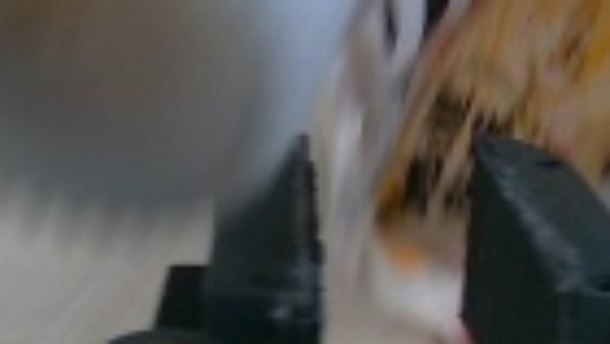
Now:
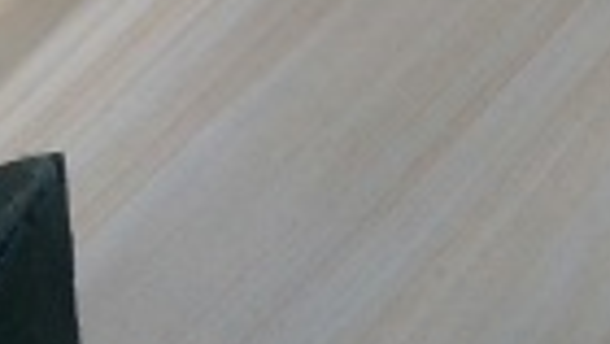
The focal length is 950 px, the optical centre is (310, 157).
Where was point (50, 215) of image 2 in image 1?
on the gripper
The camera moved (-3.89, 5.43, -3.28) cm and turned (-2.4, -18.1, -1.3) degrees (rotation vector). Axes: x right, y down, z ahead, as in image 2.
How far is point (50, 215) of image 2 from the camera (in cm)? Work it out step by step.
Same point in image 1: it moves with the camera, so can't triangulate
Estimated depth: about 9.5 cm
